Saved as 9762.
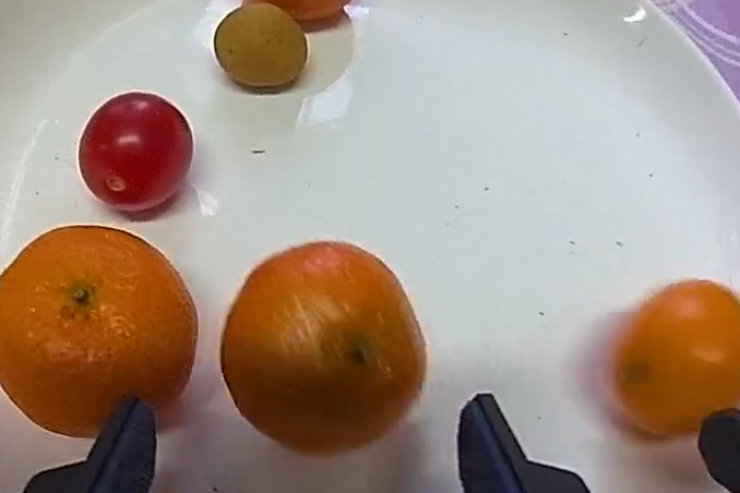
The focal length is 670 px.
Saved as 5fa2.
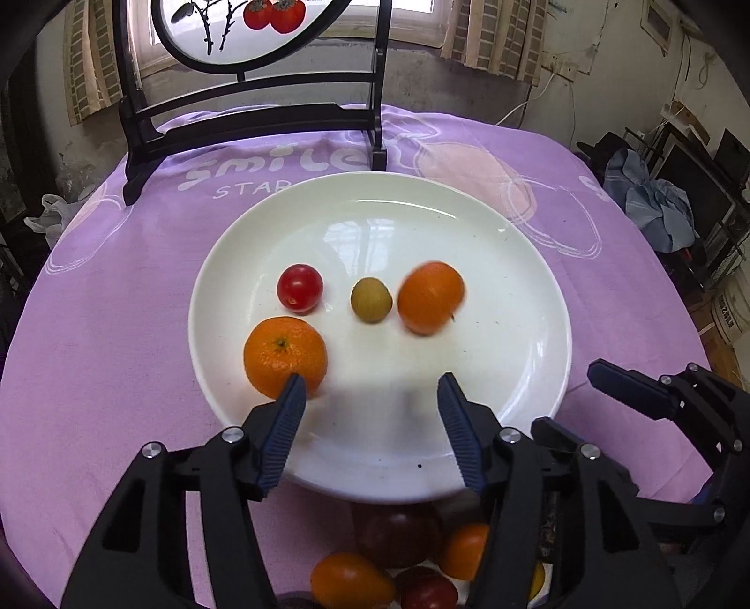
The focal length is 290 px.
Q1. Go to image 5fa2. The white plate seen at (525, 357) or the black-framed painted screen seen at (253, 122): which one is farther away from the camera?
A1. the black-framed painted screen

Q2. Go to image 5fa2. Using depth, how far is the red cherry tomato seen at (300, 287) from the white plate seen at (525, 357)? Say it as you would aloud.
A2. sixteen centimetres

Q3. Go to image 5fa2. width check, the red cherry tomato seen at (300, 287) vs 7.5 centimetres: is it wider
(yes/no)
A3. no

